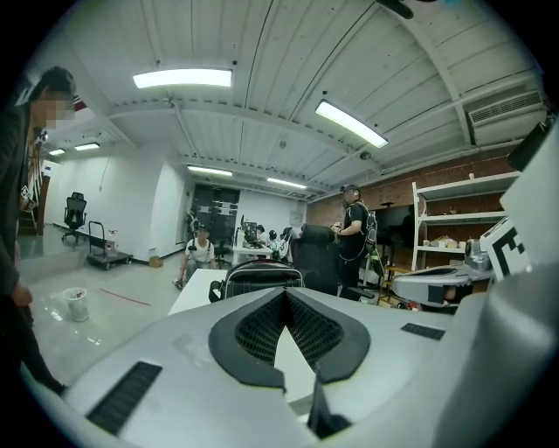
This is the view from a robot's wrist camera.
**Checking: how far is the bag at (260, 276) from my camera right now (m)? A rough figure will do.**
0.4 meters

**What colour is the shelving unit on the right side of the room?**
White

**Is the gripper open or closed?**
Partly open, with the finger tips together

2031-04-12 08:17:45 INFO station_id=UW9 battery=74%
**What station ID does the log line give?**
The station ID in the log line is UW9.

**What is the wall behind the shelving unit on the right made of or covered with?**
Brown brick

